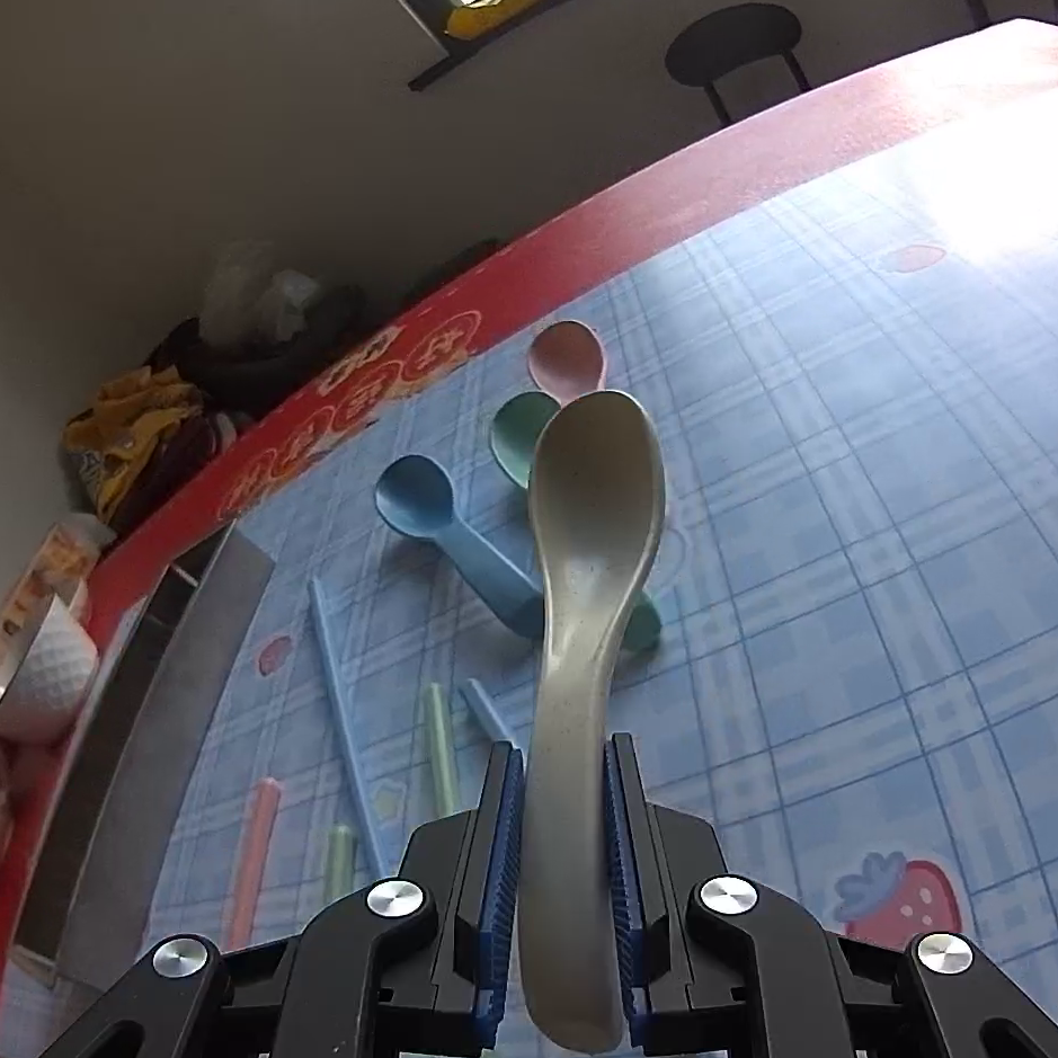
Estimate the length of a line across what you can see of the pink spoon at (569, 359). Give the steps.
True size ~ 3.6 cm
Opposite edges: (532, 378), (601, 344)
Size in the image = sqrt((601 - 532)**2 + (378 - 344)**2) = 77 px
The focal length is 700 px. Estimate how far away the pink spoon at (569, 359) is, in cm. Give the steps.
Distance from the camera = focal length * true size / size in the image = 700 * 3.6 / 77 = 32.7 cm
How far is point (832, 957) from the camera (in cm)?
6.8
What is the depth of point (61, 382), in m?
0.997
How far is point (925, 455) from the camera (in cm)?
18.1
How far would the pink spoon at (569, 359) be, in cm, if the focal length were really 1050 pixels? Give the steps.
Distance from the camera = focal length * true size / size in the image = 1050 * 3.6 / 77 = 49.1 cm
